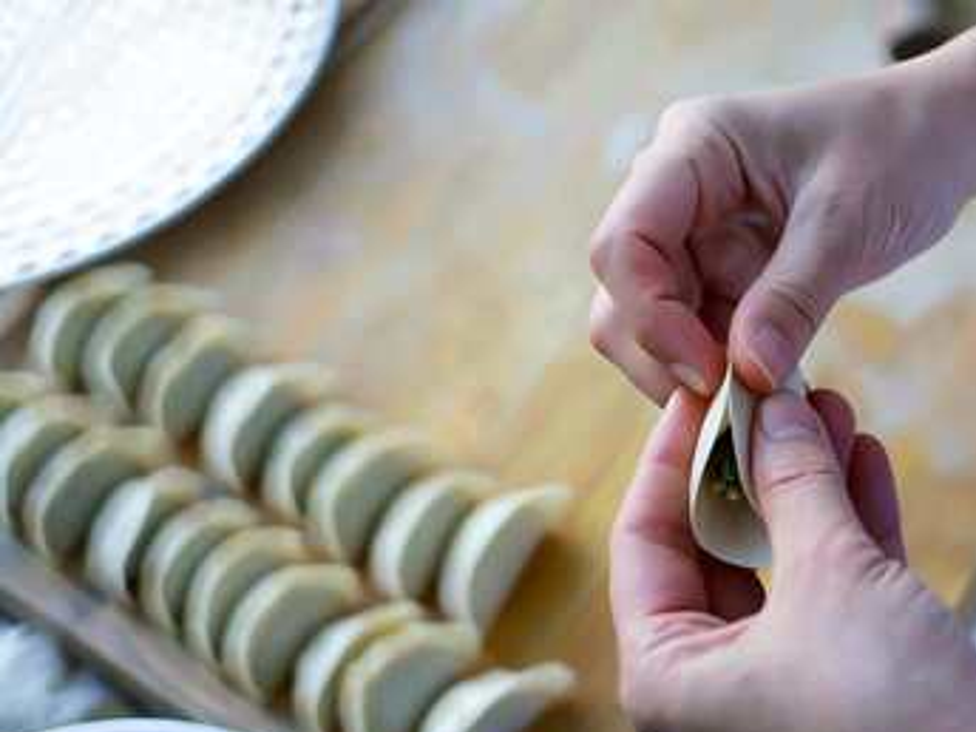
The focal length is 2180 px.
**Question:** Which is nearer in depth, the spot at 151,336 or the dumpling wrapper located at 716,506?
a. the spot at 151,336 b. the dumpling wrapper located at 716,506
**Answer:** b.

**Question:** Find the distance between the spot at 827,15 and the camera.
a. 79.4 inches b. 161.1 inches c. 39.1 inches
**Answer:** c.

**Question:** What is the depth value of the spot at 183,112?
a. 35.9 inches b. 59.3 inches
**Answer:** a.

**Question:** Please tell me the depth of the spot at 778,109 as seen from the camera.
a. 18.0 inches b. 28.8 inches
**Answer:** b.

